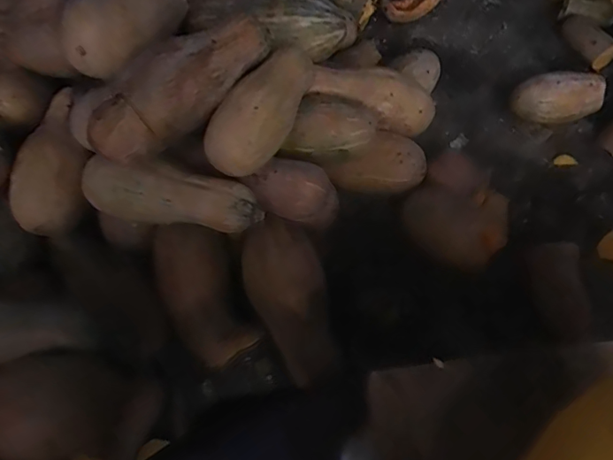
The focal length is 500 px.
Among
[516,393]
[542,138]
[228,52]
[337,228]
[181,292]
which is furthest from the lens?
[542,138]

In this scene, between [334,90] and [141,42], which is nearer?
[141,42]

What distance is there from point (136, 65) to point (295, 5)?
34.9 centimetres

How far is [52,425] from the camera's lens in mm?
688

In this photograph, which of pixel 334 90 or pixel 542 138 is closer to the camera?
pixel 334 90

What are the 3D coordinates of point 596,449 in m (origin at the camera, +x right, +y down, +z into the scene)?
(0.198, 0.151, 0.327)

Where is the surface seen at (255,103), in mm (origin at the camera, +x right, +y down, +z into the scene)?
(-80, -200, 789)

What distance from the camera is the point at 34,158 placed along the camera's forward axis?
0.873 m

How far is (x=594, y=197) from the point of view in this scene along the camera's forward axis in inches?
40.30

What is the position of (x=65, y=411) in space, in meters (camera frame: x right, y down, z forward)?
(-0.323, 0.244, 0.691)

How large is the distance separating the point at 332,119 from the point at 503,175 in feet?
1.515

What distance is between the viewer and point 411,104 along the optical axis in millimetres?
963

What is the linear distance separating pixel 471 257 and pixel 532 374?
434 mm

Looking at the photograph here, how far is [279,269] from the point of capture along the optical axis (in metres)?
0.811

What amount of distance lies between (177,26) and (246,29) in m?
0.182

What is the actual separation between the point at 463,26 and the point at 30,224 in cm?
117.6

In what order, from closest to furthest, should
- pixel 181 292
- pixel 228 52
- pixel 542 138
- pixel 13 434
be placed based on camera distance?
pixel 13 434 < pixel 228 52 < pixel 181 292 < pixel 542 138

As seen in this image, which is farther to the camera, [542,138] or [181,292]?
[542,138]

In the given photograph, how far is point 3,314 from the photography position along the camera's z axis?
0.776m

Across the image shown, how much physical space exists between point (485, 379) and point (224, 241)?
502 mm

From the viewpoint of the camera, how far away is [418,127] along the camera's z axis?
1.003m

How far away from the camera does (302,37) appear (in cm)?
93.1

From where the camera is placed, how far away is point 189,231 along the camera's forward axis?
33.65 inches
